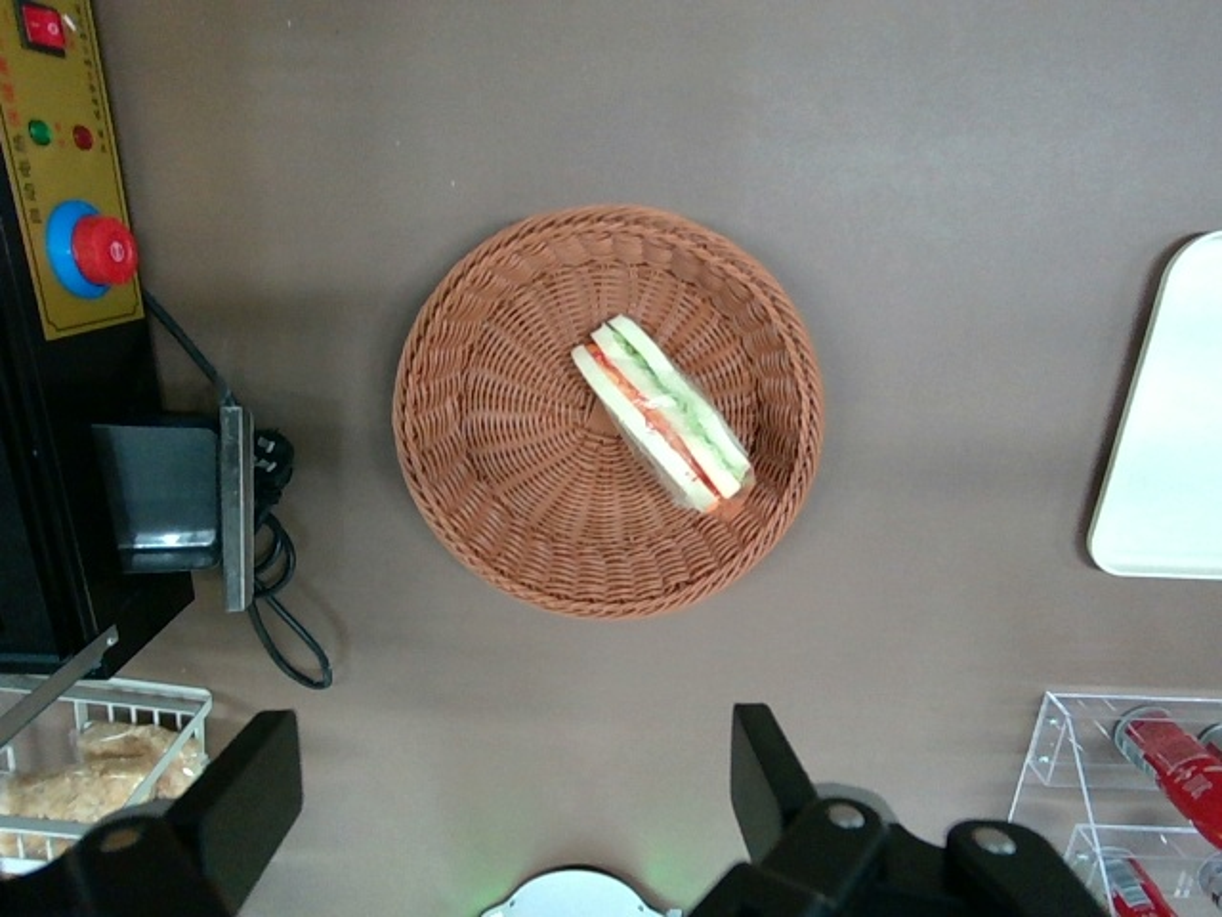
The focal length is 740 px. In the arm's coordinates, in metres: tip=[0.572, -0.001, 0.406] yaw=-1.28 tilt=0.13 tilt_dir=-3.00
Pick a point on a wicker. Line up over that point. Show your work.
Wicker: pixel (527, 486)
Where the gripper would land: (604, 396)
Error right in the image ≈ -0.061 m
Error up in the image ≈ -0.080 m
Image right, in the arm's axes = (cos(yaw), sin(yaw)) = (cos(-1.28), sin(-1.28)) = (0.287, -0.958)
Image up, in the arm's axes = (-sin(yaw), cos(yaw)) = (0.958, 0.287)
Move = error right × image right + error up × image up = -0.061 × (0.287, -0.958) + (-0.080) × (0.958, 0.287) = (-0.094, 0.035) m
New position = tip + move = (0.572, -0.001) + (-0.094, 0.035) = (0.478, 0.034) m
Length of the move = √((-0.094)² + 0.035²) = 0.100 m
Lined up before the move (within 0.02 m)? 0.100 ≥ 0.02, so no
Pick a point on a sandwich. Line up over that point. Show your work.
Sandwich: pixel (663, 415)
Where the gripper would land: (604, 396)
Error right in the image ≈ 0.037 m
Error up in the image ≈ -0.008 m
Image right, in the arm's axes = (cos(yaw), sin(yaw)) = (cos(-1.28), sin(-1.28)) = (0.287, -0.958)
Image up, in the arm's axes = (-sin(yaw), cos(yaw)) = (0.958, 0.287)
Move = error right × image right + error up × image up = 0.037 × (0.287, -0.958) + (-0.008) × (0.958, 0.287) = (0.003, -0.038) m
New position = tip + move = (0.572, -0.001) + (0.003, -0.038) = (0.575, -0.039) m
Length of the move = √(0.003² + (-0.038)²) = 0.038 m
Lined up before the move (within 0.02 m)? 0.038 ≥ 0.02, so no
